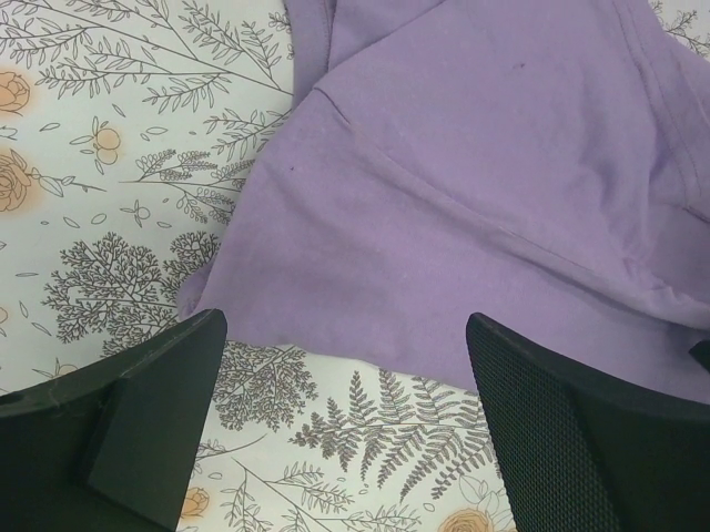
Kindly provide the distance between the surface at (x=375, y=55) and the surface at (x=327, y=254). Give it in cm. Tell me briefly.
The direct distance between the surface at (x=375, y=55) and the surface at (x=327, y=254) works out to 10.3cm.

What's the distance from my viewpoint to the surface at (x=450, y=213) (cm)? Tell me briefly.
Looking through the camera, the surface at (x=450, y=213) is about 22.0cm away.

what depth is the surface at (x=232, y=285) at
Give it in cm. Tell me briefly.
The surface at (x=232, y=285) lies at roughly 19.8cm from the camera.

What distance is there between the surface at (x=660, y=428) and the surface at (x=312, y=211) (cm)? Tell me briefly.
The distance from the surface at (x=660, y=428) to the surface at (x=312, y=211) is 16.2cm.

